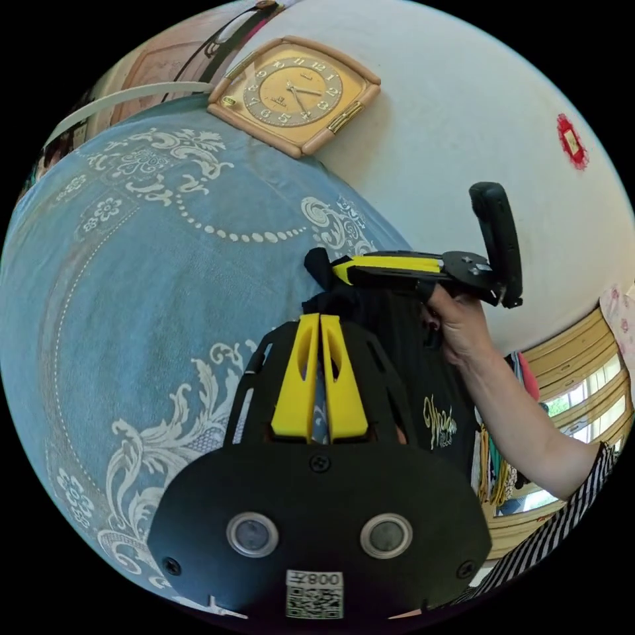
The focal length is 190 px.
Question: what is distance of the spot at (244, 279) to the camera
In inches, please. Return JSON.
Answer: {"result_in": 8.4}

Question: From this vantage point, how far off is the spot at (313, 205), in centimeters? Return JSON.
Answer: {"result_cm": 38.2}

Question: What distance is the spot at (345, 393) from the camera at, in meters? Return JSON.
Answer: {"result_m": 0.075}

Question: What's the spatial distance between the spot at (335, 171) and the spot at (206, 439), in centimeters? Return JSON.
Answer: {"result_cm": 84.0}

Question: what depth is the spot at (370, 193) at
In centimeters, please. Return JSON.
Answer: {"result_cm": 62.3}

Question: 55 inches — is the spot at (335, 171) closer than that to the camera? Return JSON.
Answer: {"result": true}

